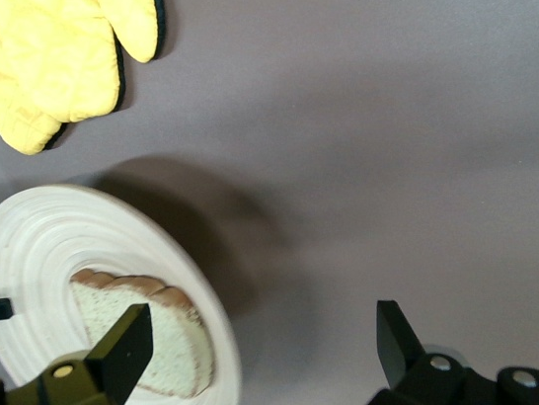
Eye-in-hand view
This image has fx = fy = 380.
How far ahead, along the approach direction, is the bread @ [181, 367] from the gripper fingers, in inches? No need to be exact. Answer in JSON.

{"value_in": 5}

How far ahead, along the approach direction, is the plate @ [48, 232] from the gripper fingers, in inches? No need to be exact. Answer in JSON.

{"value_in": 8}

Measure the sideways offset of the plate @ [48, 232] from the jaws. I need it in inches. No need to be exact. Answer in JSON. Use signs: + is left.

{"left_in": 8}

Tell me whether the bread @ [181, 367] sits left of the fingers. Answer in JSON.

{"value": true}

